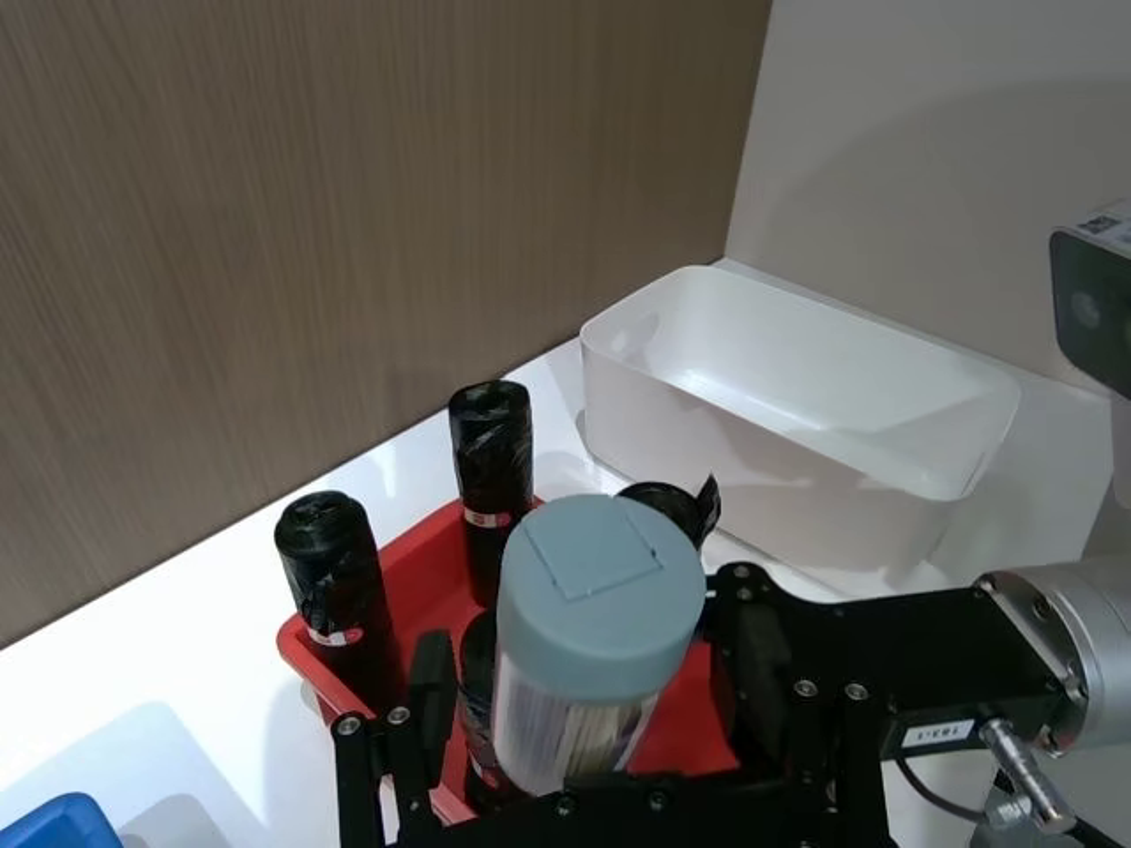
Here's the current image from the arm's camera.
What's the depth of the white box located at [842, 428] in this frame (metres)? 0.63 m
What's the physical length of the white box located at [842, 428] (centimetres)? 32 cm
